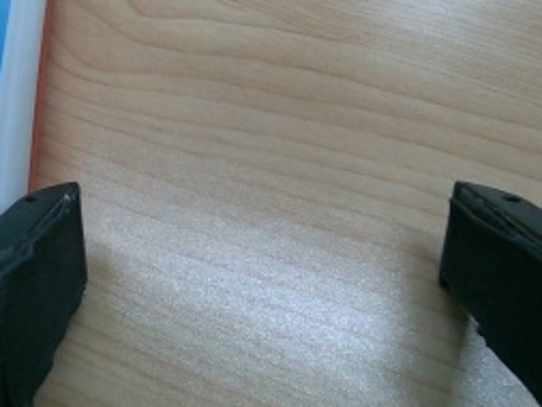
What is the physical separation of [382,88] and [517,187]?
42mm

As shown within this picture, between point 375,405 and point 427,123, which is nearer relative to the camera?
point 375,405

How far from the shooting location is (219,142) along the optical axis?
0.398ft

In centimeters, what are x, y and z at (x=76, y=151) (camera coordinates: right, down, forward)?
(-5.1, -1.4, 11.7)

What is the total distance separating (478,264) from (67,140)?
9.9 cm

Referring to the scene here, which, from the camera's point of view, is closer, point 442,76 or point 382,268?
point 382,268

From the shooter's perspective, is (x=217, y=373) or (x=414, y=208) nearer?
(x=217, y=373)

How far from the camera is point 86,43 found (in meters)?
0.13

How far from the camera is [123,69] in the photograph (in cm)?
12.9

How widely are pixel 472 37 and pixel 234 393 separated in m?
0.12

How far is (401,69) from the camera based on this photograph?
5.38 inches

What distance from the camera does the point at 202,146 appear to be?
120 mm

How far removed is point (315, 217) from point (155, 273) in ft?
0.13

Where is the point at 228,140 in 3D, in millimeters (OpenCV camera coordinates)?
(-12, -17, 122)

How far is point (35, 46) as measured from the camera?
109 millimetres

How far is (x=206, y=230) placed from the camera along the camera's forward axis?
0.11 m

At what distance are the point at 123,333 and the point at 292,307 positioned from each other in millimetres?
37

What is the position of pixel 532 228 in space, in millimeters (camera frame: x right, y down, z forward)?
(39, 4, 74)

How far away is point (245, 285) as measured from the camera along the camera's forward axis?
106 millimetres

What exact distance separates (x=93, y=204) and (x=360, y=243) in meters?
0.07

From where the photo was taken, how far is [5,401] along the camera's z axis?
59 mm
